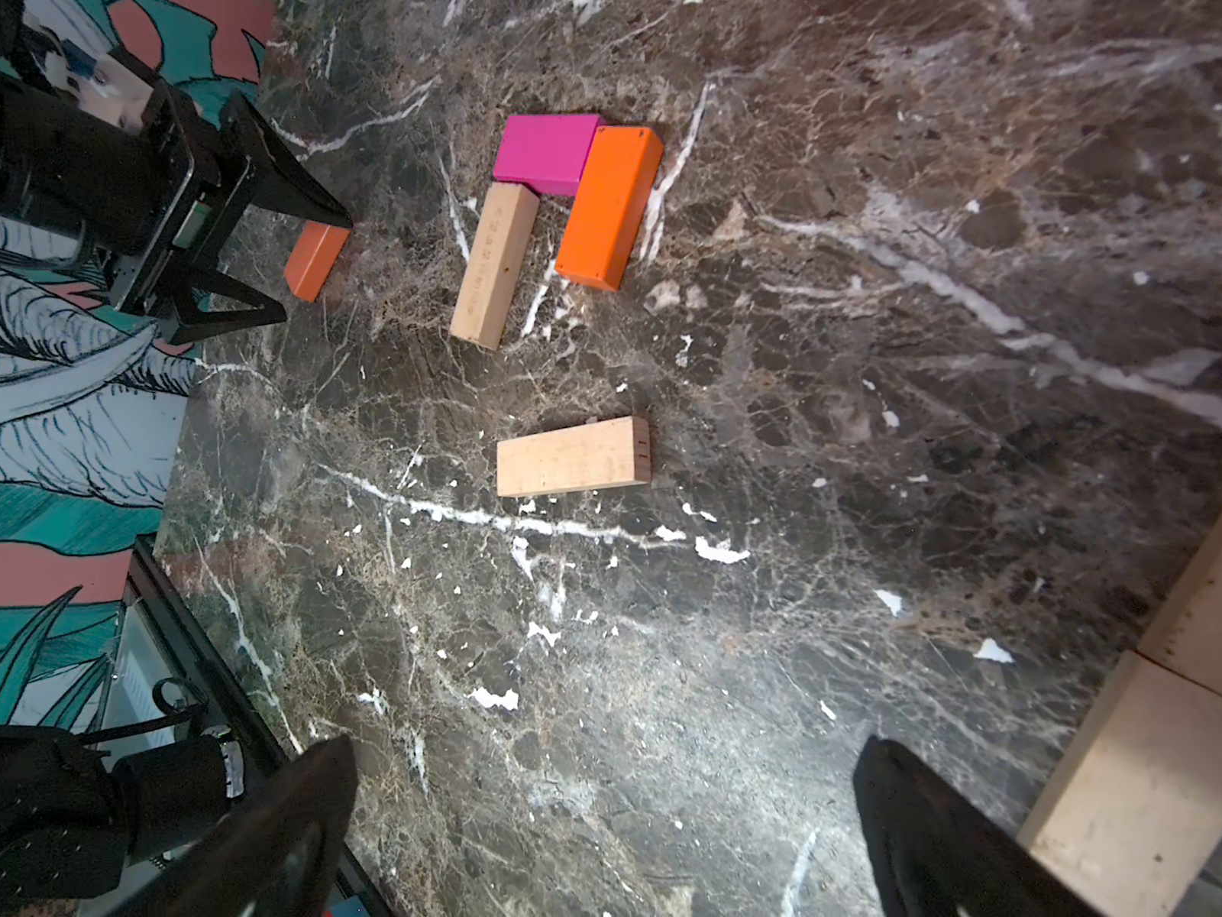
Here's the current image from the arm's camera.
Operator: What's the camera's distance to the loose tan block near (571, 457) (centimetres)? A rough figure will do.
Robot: 22 cm
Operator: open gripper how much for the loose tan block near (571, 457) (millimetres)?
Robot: 26 mm
